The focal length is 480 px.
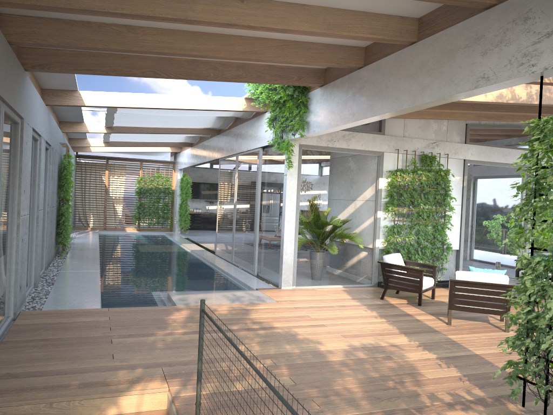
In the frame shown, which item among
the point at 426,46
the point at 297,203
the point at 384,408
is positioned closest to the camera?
the point at 384,408

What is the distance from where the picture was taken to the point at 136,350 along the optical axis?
4929 mm

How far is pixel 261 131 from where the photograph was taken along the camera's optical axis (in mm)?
10149

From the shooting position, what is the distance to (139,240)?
17400mm

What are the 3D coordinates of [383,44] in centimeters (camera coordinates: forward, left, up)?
(588, -132, 200)

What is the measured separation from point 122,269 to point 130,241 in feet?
20.8

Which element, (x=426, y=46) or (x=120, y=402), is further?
(x=426, y=46)

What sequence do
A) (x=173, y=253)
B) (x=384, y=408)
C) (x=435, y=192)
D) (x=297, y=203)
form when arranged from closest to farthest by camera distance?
(x=384, y=408)
(x=297, y=203)
(x=435, y=192)
(x=173, y=253)

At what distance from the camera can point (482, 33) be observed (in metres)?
4.32

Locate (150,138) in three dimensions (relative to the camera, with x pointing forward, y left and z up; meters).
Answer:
(16.03, 4.20, 2.31)

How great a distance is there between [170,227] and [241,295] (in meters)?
14.0

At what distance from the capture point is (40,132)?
25.1ft

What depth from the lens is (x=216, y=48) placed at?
18.4ft

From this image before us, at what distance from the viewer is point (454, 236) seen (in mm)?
10082

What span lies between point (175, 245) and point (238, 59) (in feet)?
37.3

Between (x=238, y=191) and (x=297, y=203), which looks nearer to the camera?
(x=297, y=203)

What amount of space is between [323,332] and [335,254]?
3313mm

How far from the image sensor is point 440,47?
15.9 ft

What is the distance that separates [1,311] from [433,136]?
8.15 meters

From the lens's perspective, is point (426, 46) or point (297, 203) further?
point (297, 203)

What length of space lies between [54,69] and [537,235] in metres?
5.74

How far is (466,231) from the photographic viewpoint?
10.2 meters

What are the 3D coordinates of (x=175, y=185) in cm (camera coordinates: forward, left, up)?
(2097, 441, 98)
